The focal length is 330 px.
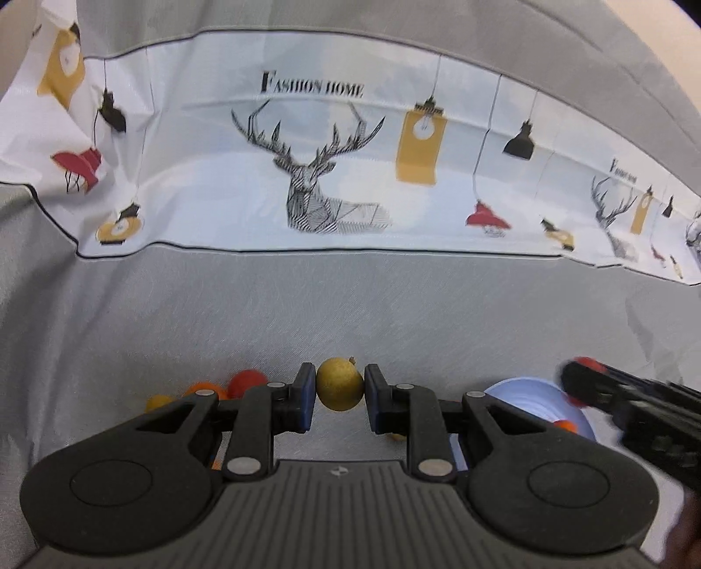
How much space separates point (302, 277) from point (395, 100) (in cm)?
25.7

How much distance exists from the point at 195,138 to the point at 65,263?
0.704 feet

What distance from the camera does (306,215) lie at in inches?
14.38

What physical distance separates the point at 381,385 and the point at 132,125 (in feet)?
1.30

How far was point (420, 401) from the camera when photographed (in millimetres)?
95

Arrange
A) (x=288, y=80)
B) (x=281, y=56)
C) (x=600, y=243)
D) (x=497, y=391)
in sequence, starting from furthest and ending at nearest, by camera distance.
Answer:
(x=600, y=243) → (x=288, y=80) → (x=281, y=56) → (x=497, y=391)

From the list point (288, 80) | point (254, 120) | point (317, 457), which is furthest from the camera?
point (254, 120)

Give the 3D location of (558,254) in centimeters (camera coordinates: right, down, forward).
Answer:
(32.3, -5.7, 41.0)

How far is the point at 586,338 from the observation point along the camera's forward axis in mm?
336

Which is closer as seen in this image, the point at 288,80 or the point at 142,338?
the point at 142,338

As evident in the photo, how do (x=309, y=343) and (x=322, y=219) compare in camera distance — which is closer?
(x=309, y=343)

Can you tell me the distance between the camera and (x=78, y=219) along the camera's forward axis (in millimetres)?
248

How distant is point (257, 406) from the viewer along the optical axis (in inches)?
3.48

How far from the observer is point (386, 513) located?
48mm

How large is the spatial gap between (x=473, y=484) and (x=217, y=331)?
0.823 feet

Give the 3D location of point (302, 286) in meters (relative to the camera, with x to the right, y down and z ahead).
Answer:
(-0.038, -0.006, 0.309)

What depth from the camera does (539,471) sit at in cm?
5.1

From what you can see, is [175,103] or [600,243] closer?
[175,103]

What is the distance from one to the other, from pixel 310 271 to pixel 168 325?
0.15 m

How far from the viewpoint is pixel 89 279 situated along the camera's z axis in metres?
0.26

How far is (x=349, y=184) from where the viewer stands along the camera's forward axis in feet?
1.31

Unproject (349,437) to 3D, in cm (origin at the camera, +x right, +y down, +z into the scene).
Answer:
(0.5, 11.4, 23.8)

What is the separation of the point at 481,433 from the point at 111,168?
0.42m
